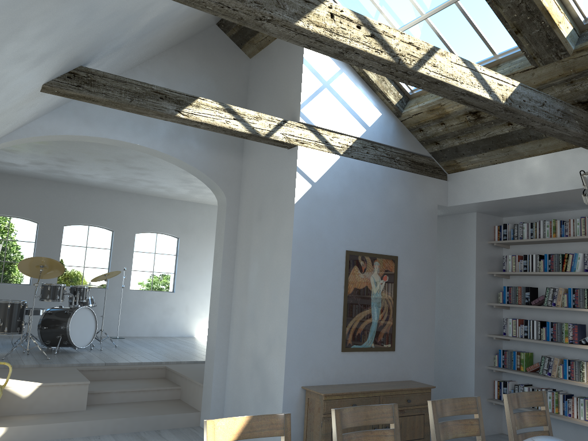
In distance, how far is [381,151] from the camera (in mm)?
5789

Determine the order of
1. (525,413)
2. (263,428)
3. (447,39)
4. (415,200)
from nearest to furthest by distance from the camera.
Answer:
(263,428) → (525,413) → (447,39) → (415,200)

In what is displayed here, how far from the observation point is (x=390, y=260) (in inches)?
224

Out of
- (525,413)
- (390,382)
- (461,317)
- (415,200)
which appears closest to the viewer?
(525,413)

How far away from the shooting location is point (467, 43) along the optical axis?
4995 millimetres

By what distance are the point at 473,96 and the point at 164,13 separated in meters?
2.54

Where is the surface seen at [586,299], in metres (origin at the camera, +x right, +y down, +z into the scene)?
(3.23, 0.87, 5.62)

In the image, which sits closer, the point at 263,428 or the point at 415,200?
the point at 263,428

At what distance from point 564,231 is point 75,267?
28.0ft

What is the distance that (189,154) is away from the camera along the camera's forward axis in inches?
232

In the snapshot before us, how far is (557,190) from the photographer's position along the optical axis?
510 cm

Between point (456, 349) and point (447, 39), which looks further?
point (456, 349)

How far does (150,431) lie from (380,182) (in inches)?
148

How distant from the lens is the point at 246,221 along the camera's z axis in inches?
235

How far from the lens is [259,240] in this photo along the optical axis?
561 centimetres

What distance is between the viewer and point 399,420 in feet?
16.8

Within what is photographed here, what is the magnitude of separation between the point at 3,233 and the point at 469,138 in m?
8.32

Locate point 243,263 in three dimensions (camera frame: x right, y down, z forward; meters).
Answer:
(-0.58, 0.50, 5.88)

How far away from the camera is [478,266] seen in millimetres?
6483

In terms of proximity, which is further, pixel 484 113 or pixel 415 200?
pixel 415 200

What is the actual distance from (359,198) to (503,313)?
108 inches

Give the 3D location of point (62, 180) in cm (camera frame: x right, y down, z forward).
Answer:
(-440, -77, 967)

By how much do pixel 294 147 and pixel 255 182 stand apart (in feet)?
2.79
